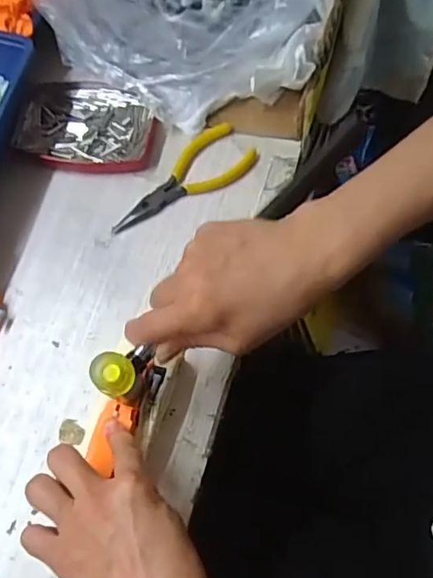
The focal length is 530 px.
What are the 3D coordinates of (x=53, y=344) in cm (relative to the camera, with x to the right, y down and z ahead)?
(-12.7, 4.5, 39.8)

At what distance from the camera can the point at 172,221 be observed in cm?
43.7

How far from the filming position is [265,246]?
30.3 centimetres

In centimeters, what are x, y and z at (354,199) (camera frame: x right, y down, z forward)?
(7.5, -4.6, 31.7)

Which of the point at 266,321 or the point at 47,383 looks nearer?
the point at 266,321

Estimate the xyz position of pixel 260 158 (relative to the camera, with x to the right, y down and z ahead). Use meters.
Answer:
(0.032, -0.100, 0.458)

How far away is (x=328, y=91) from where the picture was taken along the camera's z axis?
1.740 feet

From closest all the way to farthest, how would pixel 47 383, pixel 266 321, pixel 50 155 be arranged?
pixel 266 321 < pixel 47 383 < pixel 50 155

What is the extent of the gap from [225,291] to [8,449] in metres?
0.207

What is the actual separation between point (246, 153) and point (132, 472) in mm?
285

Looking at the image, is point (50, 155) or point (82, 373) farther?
point (50, 155)

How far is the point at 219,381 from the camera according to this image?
37.5cm

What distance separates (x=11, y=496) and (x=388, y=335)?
70.7 cm

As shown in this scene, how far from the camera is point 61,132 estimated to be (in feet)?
1.588

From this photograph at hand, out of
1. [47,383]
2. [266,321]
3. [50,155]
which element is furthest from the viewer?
[50,155]

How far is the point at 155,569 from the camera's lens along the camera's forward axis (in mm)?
238

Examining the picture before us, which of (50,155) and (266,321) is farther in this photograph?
(50,155)

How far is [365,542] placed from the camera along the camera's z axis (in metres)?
0.383

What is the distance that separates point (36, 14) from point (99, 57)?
0.063 metres

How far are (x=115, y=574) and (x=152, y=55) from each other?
39.3cm

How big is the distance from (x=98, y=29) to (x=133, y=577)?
422 millimetres

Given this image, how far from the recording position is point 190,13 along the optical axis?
480mm

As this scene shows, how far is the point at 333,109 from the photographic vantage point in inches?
21.98
